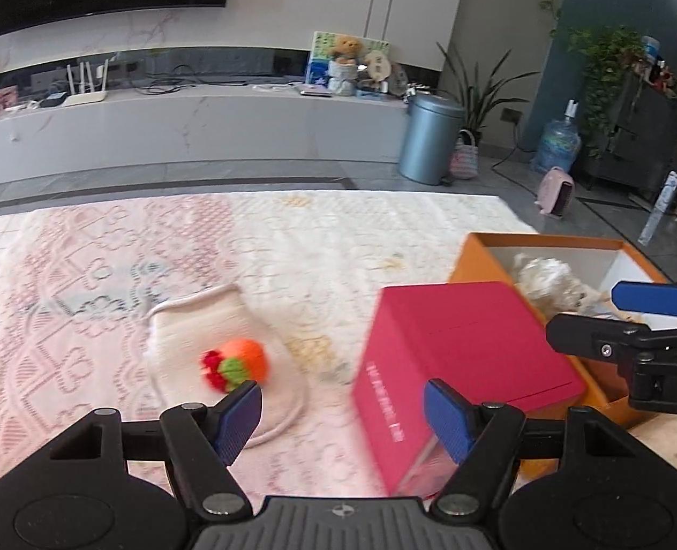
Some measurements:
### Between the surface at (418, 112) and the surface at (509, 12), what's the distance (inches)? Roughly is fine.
About 40 inches.

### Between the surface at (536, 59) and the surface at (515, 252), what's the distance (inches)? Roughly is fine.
About 92 inches.

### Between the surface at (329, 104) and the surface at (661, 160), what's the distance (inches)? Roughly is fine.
About 114 inches.

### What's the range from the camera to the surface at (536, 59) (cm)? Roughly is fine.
About 202 centimeters.

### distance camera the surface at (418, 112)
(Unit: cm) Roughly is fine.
About 168 centimeters.

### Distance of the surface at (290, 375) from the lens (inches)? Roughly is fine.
About 14 inches.

